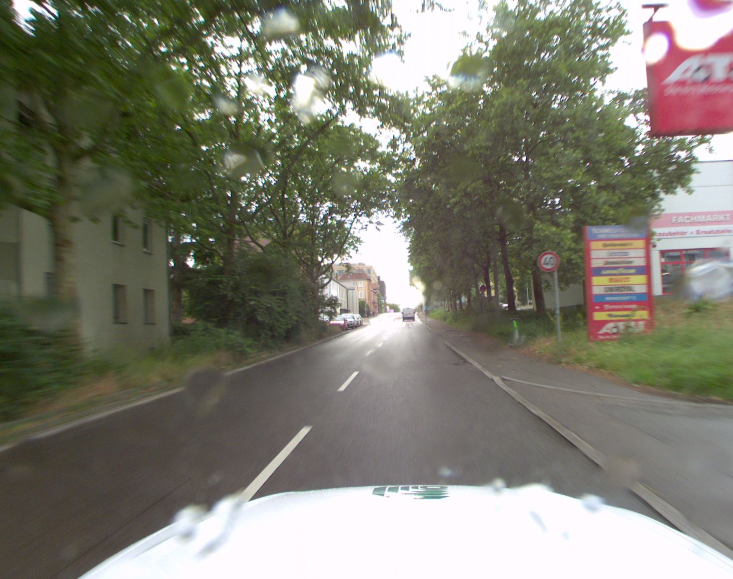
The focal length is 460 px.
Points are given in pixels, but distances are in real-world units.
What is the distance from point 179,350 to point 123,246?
28.9ft

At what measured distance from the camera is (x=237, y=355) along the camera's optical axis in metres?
14.7

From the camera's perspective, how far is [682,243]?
24.7 metres

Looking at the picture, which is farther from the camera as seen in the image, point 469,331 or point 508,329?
point 469,331

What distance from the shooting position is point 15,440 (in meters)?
5.91

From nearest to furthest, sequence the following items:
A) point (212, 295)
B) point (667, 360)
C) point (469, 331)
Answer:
point (667, 360), point (212, 295), point (469, 331)

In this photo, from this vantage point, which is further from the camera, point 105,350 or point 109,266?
point 109,266

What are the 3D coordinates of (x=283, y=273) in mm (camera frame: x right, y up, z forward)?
(-3037, 564, 17706)

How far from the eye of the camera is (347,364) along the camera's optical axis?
45.8ft

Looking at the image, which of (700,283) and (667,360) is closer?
(667,360)

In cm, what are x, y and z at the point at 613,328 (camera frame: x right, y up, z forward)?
(732, -115, 1297)

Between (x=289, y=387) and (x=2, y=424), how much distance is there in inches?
185

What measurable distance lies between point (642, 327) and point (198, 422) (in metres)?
12.3

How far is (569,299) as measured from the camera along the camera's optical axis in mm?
36827

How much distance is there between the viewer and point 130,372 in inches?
365

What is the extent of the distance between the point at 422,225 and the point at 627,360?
2313 centimetres

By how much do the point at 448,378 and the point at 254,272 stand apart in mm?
10261

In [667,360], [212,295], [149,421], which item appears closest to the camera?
[149,421]

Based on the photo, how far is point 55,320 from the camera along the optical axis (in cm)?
727

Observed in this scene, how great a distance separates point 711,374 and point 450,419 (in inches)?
179

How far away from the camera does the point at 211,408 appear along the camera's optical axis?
7.73 metres

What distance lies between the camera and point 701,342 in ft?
31.5

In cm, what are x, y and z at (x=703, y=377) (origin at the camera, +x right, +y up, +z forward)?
(559, -144, 711)
